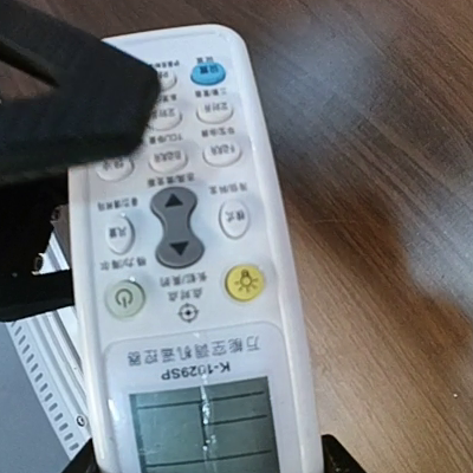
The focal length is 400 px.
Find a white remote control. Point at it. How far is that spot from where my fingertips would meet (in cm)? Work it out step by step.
Where the fingertips would meet: at (212, 459), depth ≈ 9.2 cm
White remote control: at (201, 395), depth ≈ 7.6 cm
Forward = object depth - fingertip depth = 7.6 - 9.2 = -1.6 cm
Right of the fingertips ≈ -0.2 cm
Down from the fingertips ≈ -2.5 cm
Distance = sqrt(forward^2 + right^2 + down^2) = sqrt((-1.6)^2 + (-0.2)^2 + (-2.5)^2) = 3.0 cm
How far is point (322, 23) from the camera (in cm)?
23.2
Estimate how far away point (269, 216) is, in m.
0.086
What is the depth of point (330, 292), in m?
0.230
